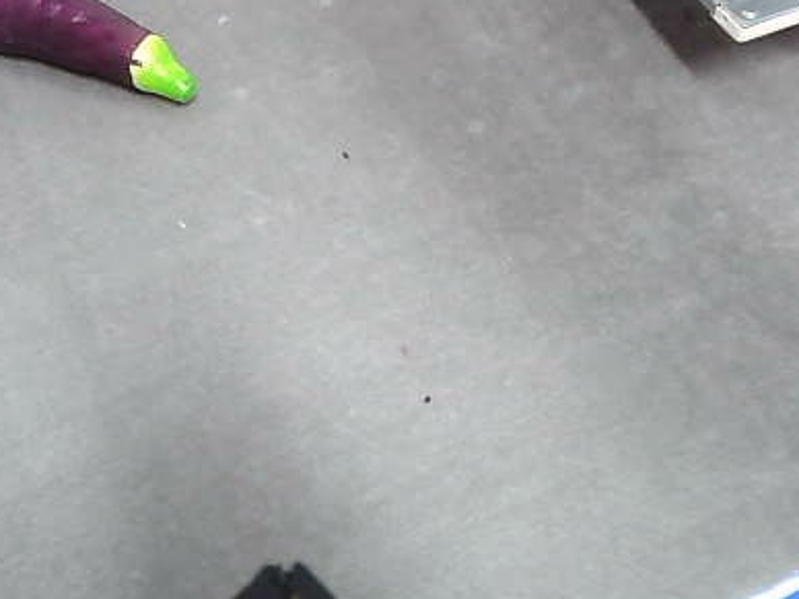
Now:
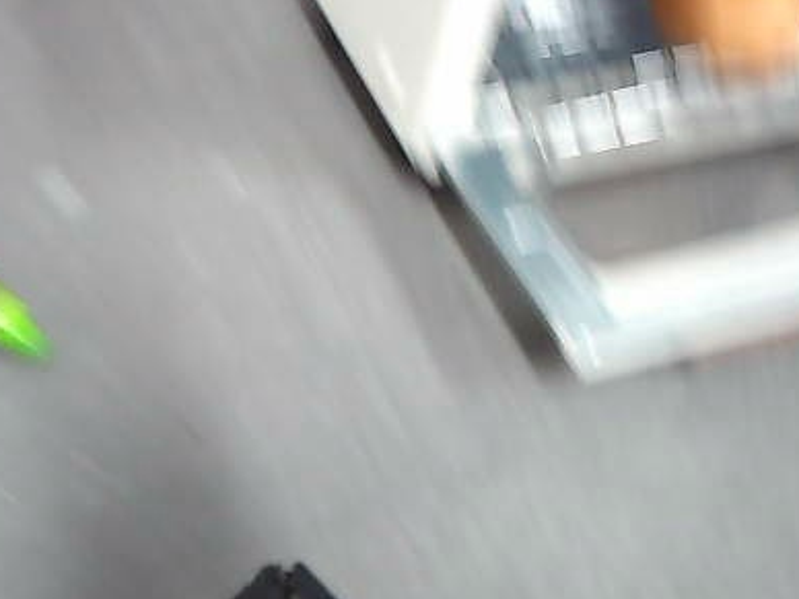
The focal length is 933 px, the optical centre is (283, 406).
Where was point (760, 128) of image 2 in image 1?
out of view
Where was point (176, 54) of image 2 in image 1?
out of view
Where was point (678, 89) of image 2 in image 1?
out of view
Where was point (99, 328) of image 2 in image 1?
[246, 71]
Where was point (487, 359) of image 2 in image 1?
[636, 59]
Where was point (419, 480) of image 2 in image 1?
[576, 177]
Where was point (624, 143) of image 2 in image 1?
out of view
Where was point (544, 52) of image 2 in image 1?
out of view
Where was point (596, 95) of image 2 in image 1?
out of view
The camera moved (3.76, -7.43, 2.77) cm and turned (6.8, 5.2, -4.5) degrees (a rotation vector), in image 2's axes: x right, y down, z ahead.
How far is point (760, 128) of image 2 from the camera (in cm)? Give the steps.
In image 1: out of view, so can't triangulate
Depth ≈ 53.9 cm
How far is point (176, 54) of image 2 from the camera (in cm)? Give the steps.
In image 1: out of view, so can't triangulate
Depth ≈ 55.8 cm
